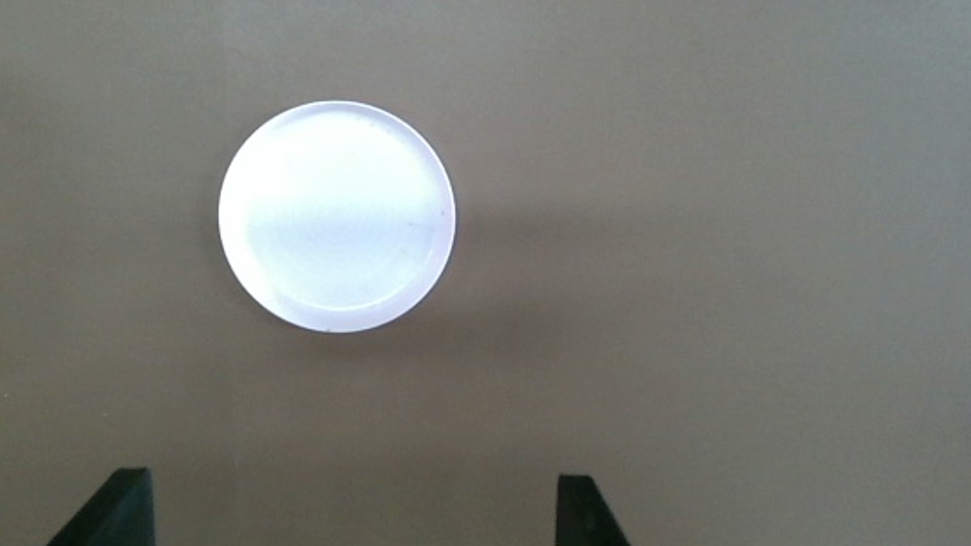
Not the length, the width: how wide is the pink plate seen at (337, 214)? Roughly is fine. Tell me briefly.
The breadth of the pink plate seen at (337, 214) is about 19 cm.

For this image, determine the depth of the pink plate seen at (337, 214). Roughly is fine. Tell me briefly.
The camera is separated from the pink plate seen at (337, 214) by 56 cm.

